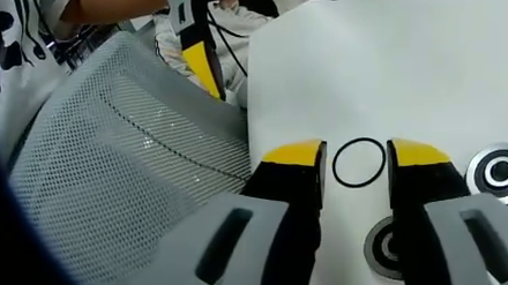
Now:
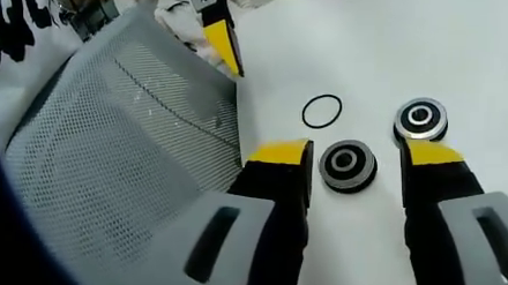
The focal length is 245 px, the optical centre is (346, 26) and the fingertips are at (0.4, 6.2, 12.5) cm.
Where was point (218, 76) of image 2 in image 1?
[221, 105]
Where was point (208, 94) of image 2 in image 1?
[208, 126]
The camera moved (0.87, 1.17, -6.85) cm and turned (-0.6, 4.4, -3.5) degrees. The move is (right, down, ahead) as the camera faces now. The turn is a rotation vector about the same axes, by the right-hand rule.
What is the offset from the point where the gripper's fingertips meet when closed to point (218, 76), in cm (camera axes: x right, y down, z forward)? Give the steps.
Same point in image 1: (221, 105)
Lens distortion: noticeable, but triangulation still works here
Corrected for the turn = (221, 105) rotated by (0.6, -4.4, 3.5) degrees = (192, 97)
Disparity in x = 192 − 218 = -26 px
Pixels from centre = 192 − 346 = -154 px
Depth = (focal length × move right − pixels from centre × move ahead) ÷ disparity = (245 × 0.87 − (-154) × (-6.85)) ÷ (-26) = (213.15 − 1054.9) ÷ (-26) = -841.75 ÷ (-26) = 32.4 cm
Right of the camera ≈ -19.0 cm
Down from the camera ≈ 7.4 cm
Offset = (right, down, depth) − fingertips = (-19.0, 7.4, 32.4) − (0.4, 6.2, 12.5) = (-19.4, 1.2, 19.9) cm
Is that point where the fingertips would close? no
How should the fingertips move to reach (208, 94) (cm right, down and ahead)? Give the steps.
Same point in image 1: (208, 126)
Lens distortion: too large to triangulate
Depth by eye ≈ 27.7 cm
Right of the camera ≈ -18.2 cm
Down from the camera ≈ 8.9 cm
Offset = (right, down, depth) − fingertips = (-18.2, 8.9, 27.7) − (0.4, 6.2, 12.5) = (-18.6, 2.7, 15.2) cm
Is that point where the fingertips would close? no
